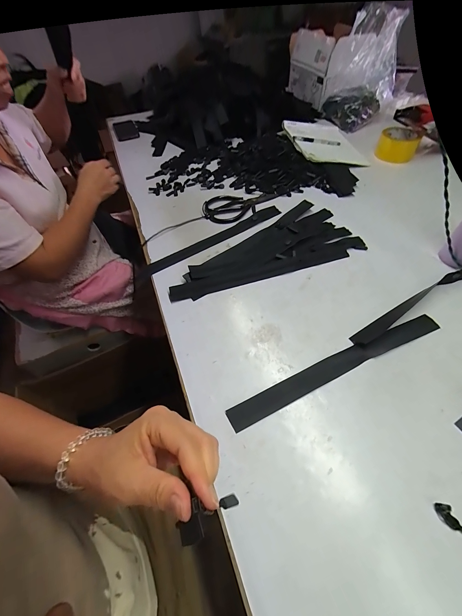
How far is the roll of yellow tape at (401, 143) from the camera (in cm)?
76.5
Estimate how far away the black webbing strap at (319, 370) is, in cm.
38.4
